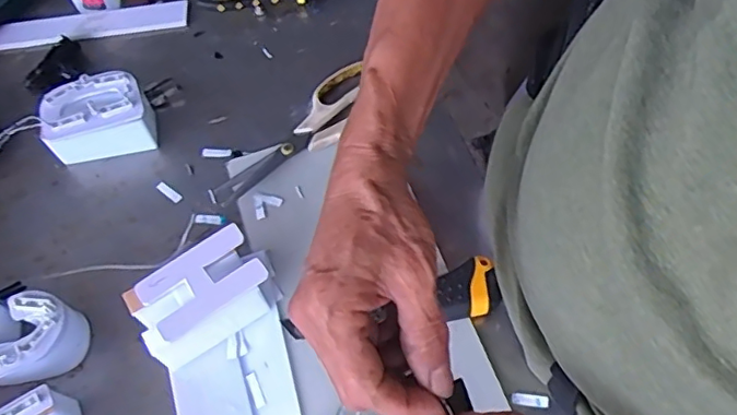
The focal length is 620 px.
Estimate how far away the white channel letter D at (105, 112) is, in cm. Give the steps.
Opposite edges: (40, 131), (154, 110)
True size ≈ 10.1 cm
Apparent size = √((154 - 40)² + (131 - 110)²) = 116 px
Distance from the camera = focal length × true size / apparent size = 620 × 10.1 / 116 = 54.0 cm
